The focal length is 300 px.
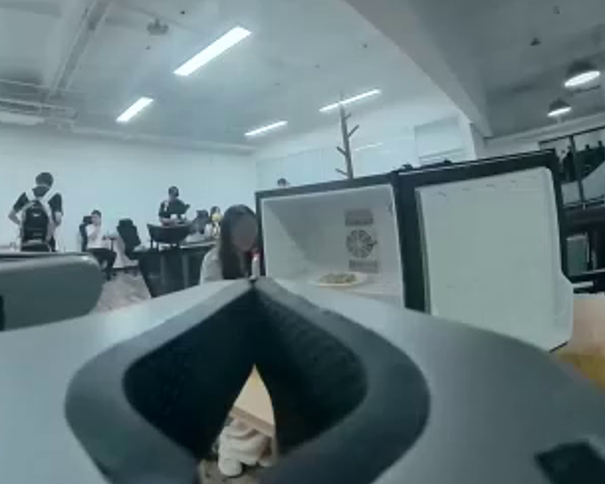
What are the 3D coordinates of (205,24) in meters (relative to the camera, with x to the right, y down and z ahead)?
(-1.149, -2.556, 2.805)

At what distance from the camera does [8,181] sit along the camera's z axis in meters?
3.311

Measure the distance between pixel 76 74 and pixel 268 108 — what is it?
3.595 m

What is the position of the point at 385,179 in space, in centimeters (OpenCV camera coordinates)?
(16.8, -11.8, 59.0)

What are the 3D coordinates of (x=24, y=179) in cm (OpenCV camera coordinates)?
(-428.4, -63.5, 347.5)

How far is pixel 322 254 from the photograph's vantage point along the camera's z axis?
3.078 feet

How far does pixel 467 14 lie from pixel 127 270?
252.13 inches

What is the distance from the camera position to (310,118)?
551.0cm

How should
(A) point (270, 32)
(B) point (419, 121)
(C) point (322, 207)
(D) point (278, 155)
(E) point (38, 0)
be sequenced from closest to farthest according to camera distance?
(C) point (322, 207)
(E) point (38, 0)
(A) point (270, 32)
(B) point (419, 121)
(D) point (278, 155)

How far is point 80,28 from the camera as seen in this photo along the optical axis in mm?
2051

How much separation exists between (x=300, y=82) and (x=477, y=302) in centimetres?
512.2

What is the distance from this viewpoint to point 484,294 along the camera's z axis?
0.560 m

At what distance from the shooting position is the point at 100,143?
422.1cm

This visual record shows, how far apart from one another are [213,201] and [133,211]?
145.7cm

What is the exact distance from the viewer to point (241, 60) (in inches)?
148.89

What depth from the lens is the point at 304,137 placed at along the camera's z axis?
5.598m

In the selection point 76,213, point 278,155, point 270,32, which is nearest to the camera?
point 270,32

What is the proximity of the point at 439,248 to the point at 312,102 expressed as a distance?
5561 millimetres

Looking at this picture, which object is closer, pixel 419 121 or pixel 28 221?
pixel 28 221

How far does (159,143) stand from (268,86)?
2.312 metres

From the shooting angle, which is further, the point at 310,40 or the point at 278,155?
the point at 278,155

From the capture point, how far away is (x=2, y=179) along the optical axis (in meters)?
3.244

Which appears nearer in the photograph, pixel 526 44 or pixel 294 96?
pixel 526 44
